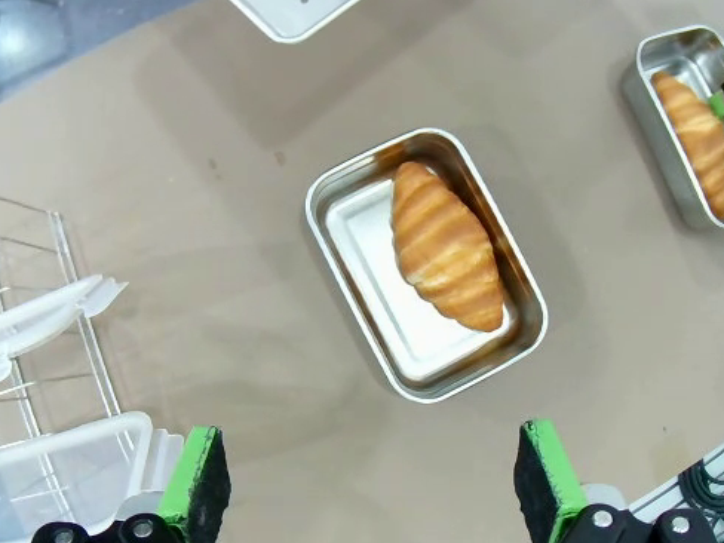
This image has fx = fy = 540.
Give me the depth of the surface at (137, 34). Report lengths in cm. Digits only.
Answer: 45.4
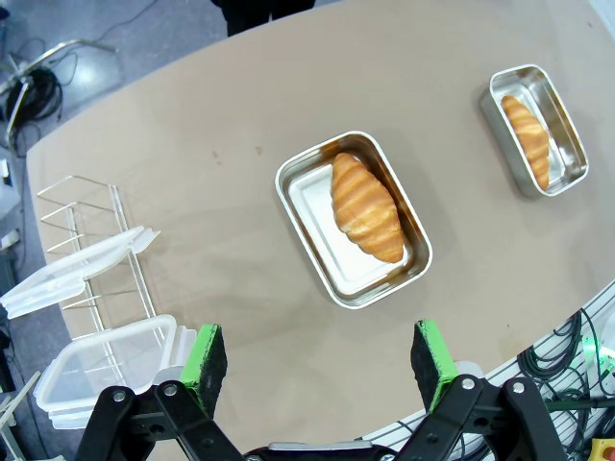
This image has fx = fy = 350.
Give me the depth of the surface at (381, 253). Report lengths in cm. Digits only.
Answer: 40.5
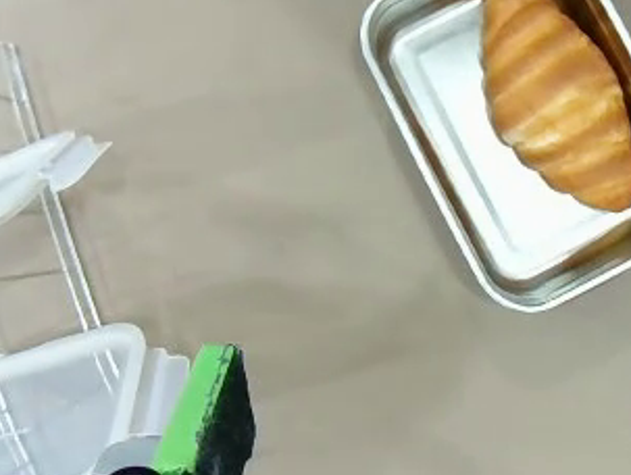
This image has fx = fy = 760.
Give me the depth of the surface at (292, 1). Report lengths in cm. Digits only.
Answer: 43.4
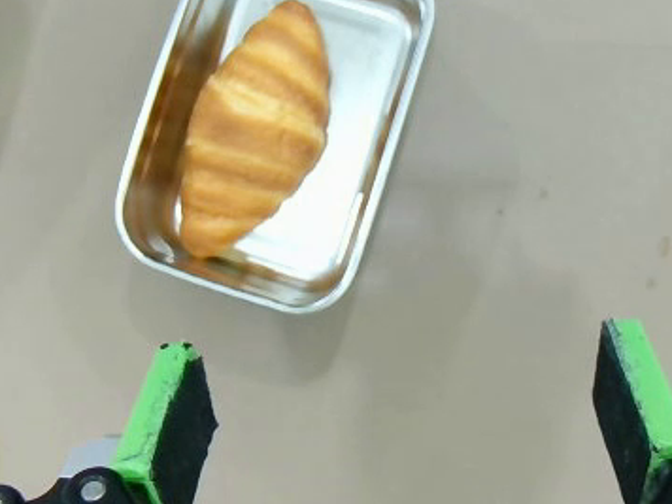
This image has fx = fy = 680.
Give me the depth of the surface at (640, 182). Report lengths in cm. Digits only.
Answer: 36.4
